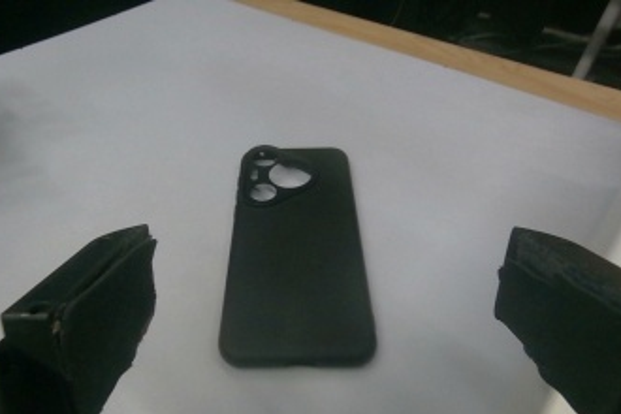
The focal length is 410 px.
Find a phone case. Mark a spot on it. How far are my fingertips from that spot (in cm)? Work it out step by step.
Where the fingertips would meet: at (315, 248), depth ≈ 11.2 cm
Phone case: at (296, 258), depth ≈ 23.2 cm
Forward = object depth - fingertip depth = 23.2 - 11.2 = 12.0 cm
Right of the fingertips ≈ -0.1 cm
Down from the fingertips ≈ 1.3 cm
Straight-line distance = √(forward² + right² + down²) = √(12.0² + (-0.1)² + 1.3²) = 12.1 cm
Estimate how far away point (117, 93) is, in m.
0.389
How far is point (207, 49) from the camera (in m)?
0.446
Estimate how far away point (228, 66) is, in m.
0.416
